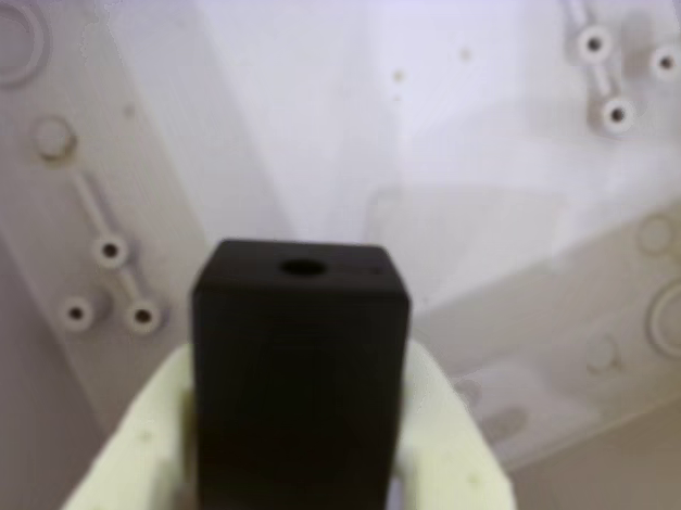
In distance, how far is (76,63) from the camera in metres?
0.15

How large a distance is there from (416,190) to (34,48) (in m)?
0.06

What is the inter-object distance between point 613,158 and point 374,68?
4.1 cm

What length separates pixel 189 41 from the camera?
0.478ft

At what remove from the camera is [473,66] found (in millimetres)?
147

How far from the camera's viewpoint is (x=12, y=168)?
148 millimetres

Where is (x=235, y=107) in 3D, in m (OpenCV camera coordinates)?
(-0.017, -0.023, 0.148)

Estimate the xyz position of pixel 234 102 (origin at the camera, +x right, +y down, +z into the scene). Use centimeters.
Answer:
(-1.7, -2.4, 14.8)

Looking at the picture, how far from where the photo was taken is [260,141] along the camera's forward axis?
149 millimetres

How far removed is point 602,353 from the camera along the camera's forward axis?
0.513 feet

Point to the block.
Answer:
(300, 377)

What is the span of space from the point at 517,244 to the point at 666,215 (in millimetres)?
24

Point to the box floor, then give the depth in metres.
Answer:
(430, 138), 0.149 metres

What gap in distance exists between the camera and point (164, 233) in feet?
0.49

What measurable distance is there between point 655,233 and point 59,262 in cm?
9.6

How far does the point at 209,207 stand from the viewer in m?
0.15
